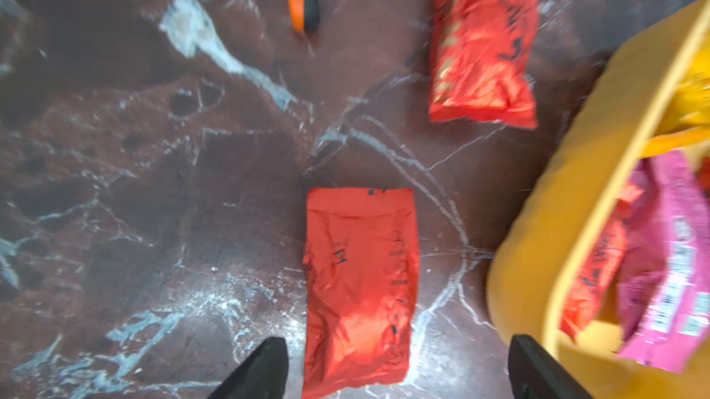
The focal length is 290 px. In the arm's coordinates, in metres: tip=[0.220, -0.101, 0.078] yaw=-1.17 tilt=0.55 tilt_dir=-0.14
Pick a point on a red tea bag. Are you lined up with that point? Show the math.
Red tea bag: at (361, 232)
Where the gripper would land: (370, 299)
Offset right in the picture ~ -0.002 m
Offset up in the picture ~ 0.028 m
Picture right, in the arm's axes = (cos(yaw), sin(yaw)) = (cos(-1.17), sin(-1.17)) = (0.390, -0.921)
Picture up, in the arm's axes = (-sin(yaw), cos(yaw)) = (0.921, 0.390)
Move = offset right * picture right + offset up * picture up = -0.002 * (0.390, -0.921) + 0.028 * (0.921, 0.390) = (0.025, 0.013) m
New position = tip + move = (0.220, -0.101) + (0.025, 0.013) = (0.245, -0.088) m
Distance to move = sqrt(0.025**2 + 0.013**2) = 0.028 m
Lined up (within 0.02 m)? 0.028 >= 0.02, so no
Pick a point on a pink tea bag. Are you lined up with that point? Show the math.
Pink tea bag: at (667, 279)
Where the gripper would land: (370, 299)
Offset right in the picture ~ 0.167 m
Offset up in the picture ~ 0.000 m
Picture right, in the arm's axes = (cos(yaw), sin(yaw)) = (cos(-1.17), sin(-1.17)) = (0.390, -0.921)
Picture up, in the arm's axes = (-sin(yaw), cos(yaw)) = (0.921, 0.390)
Move = offset right * picture right + offset up * picture up = 0.167 * (0.390, -0.921) + 0.000 * (0.921, 0.390) = (0.065, -0.154) m
New position = tip + move = (0.220, -0.101) + (0.065, -0.154) = (0.285, -0.255) m
Distance to move = sqrt(0.065**2 + (-0.154)**2) = 0.167 m
Lined up (within 0.02 m)? 0.167 >= 0.02, so no
